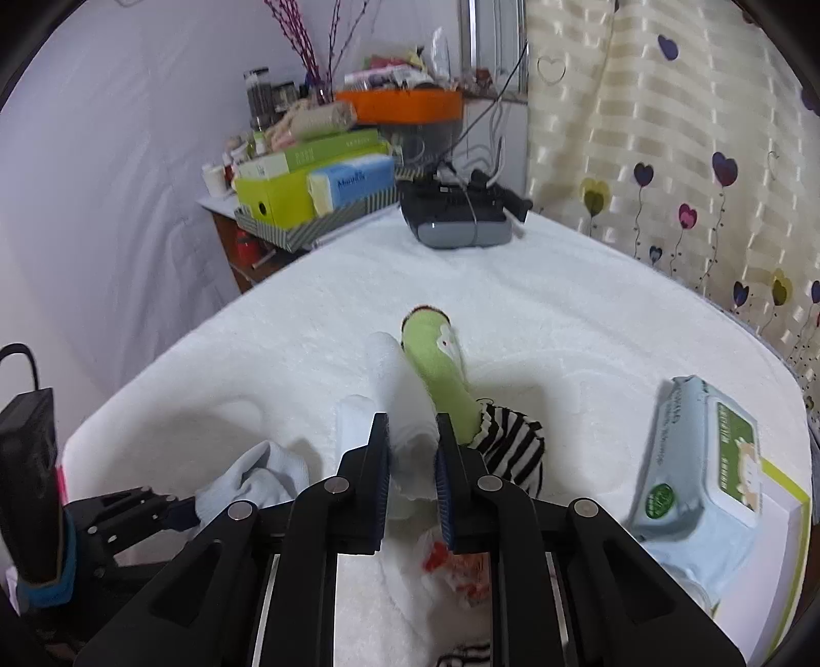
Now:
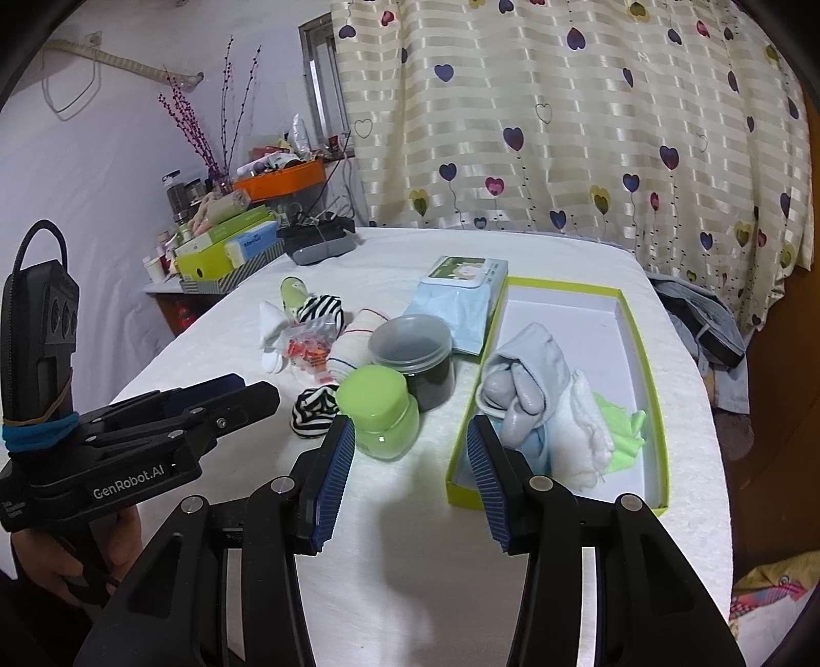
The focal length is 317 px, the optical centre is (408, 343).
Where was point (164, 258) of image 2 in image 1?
[230, 168]
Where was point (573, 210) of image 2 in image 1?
[754, 289]
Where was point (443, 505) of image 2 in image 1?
out of view
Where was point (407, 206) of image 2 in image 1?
[576, 195]
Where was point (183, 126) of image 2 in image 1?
[280, 17]
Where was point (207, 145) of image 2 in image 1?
[309, 44]
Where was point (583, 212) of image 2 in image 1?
[760, 294]
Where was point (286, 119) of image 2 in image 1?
[423, 31]
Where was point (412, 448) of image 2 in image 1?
out of view
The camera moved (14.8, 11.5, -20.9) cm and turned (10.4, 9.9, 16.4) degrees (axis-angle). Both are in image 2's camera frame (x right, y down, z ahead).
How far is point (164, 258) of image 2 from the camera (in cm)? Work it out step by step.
Same point in image 1: (230, 168)
Lens distortion: too large to triangulate
Estimated depth ≈ 90.3 cm
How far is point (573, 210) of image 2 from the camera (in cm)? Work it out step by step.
Same point in image 1: (754, 289)
Lens distortion: too large to triangulate
Estimated depth ≈ 65.1 cm
